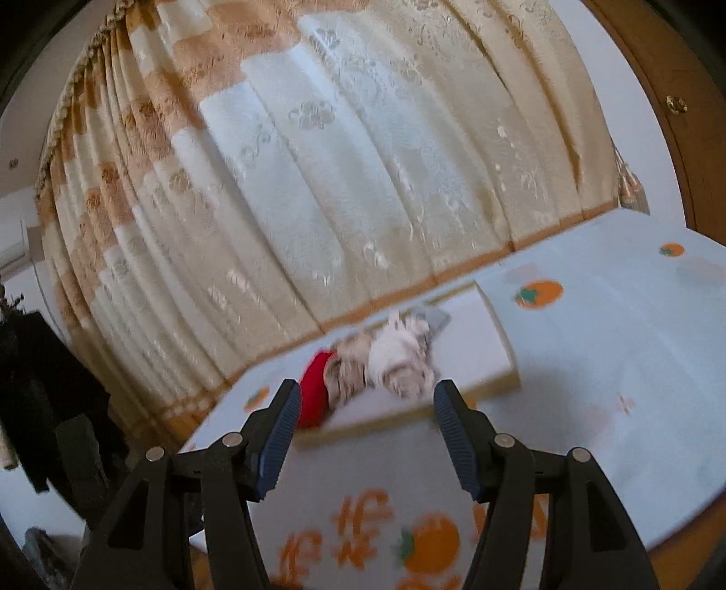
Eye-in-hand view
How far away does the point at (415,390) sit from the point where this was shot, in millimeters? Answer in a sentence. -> That's 310 millimetres.
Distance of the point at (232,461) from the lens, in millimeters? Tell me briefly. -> Somewhere near 64 millimetres.
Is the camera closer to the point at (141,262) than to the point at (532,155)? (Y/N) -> N
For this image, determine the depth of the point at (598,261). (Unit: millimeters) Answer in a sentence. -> I'd estimate 326 millimetres.
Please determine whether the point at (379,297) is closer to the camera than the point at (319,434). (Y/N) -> N
